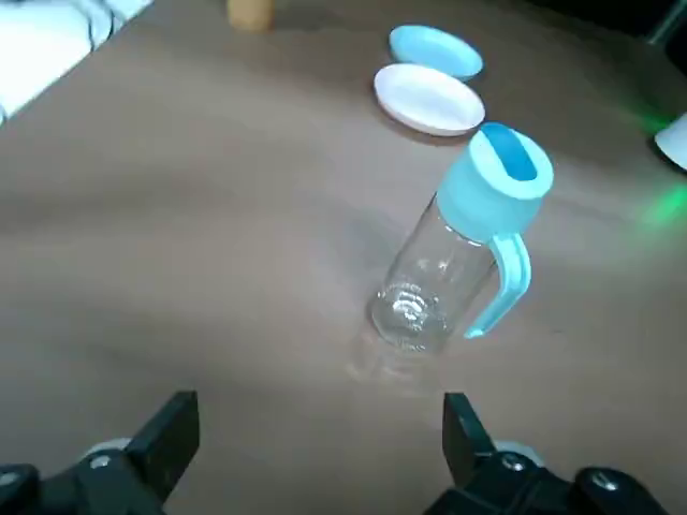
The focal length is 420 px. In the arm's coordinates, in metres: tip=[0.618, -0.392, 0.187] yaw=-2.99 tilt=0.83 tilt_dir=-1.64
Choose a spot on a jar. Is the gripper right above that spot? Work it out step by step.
Jar: pixel (435, 278)
Where the gripper would land: (279, 491)
Error right in the picture ≈ 0.099 m
Error up in the picture ≈ 0.136 m
Picture right, in the arm's axes = (cos(yaw), sin(yaw)) = (cos(-2.99), sin(-2.99)) = (-0.989, -0.151)
Picture up, in the arm's axes = (-sin(yaw), cos(yaw)) = (0.151, -0.989)
Move = error right * picture right + error up * picture up = 0.099 * (-0.989, -0.151) + 0.136 * (0.151, -0.989) = (-0.077, -0.149) m
New position = tip + move = (0.618, -0.392) + (-0.077, -0.149) = (0.541, -0.541) m
Distance to move = sqrt((-0.077)^2 + (-0.149)^2) = 0.168 m
Lined up (within 0.02 m)? 0.168 >= 0.02, so no
